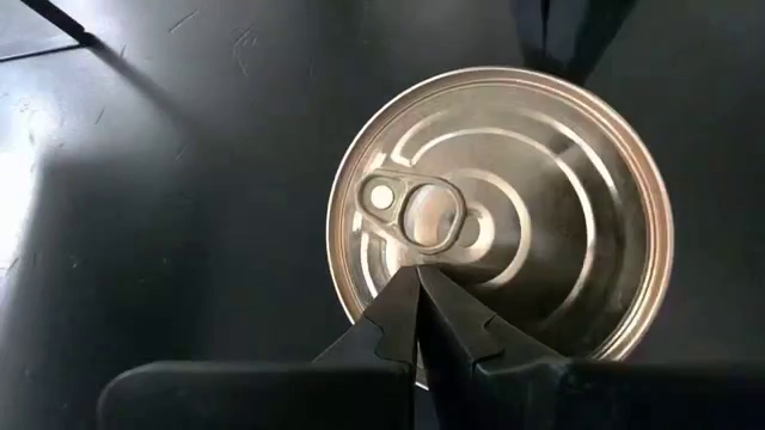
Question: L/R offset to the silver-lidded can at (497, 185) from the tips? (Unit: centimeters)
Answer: 2.5 cm right.

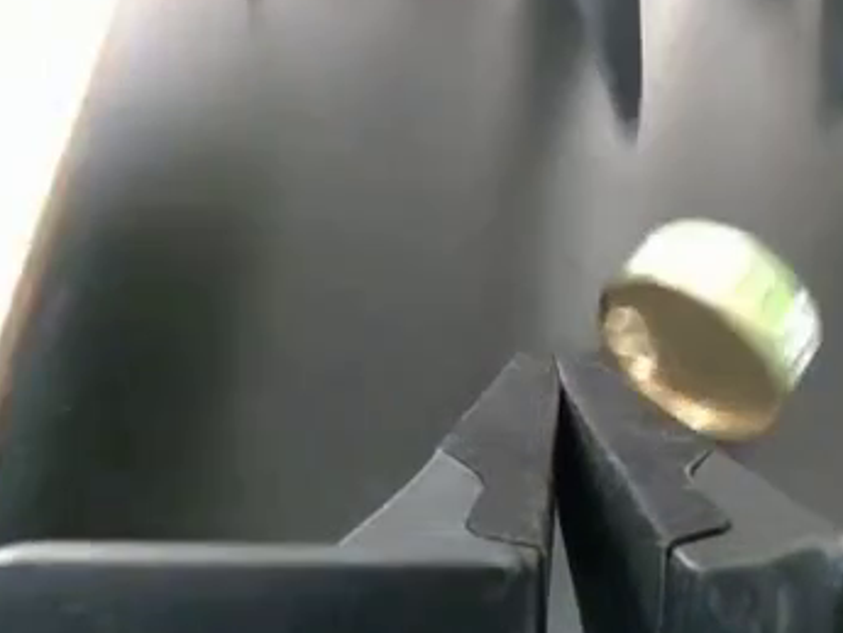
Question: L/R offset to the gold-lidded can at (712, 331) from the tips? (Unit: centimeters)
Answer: 7.6 cm right.

